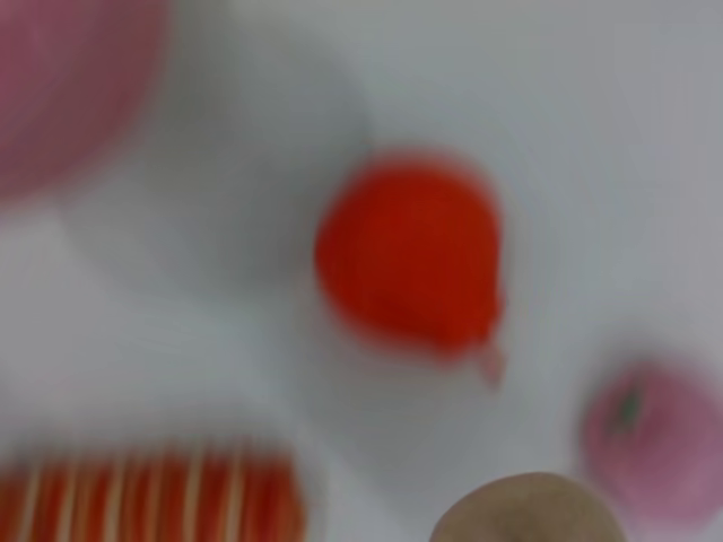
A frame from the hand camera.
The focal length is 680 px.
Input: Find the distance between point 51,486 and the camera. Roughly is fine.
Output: 27 cm.
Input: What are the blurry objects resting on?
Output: A pale, whitish-grey surface
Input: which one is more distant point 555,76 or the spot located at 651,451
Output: Point 555,76.
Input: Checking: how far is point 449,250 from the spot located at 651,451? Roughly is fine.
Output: 12 cm.
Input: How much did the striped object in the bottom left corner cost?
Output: Can't tell from the photo
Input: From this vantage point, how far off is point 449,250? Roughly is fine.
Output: 30 cm.
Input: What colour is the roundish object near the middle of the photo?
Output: Bright red
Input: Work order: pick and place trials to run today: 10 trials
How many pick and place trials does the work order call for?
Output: 10 trials
